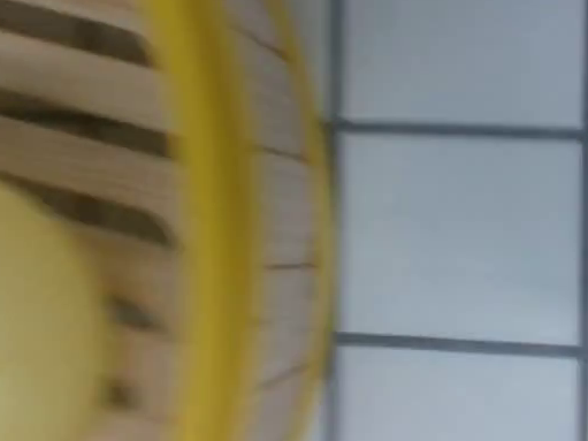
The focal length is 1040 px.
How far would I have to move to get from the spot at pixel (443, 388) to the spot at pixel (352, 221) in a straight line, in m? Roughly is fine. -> 0.04 meters
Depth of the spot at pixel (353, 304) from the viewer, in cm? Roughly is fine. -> 20 centimeters
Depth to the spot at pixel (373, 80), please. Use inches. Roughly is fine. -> 8 inches
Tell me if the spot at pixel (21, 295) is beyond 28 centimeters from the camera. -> nope
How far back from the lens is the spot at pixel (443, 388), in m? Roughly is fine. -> 0.20 meters
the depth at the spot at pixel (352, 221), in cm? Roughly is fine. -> 20 centimeters
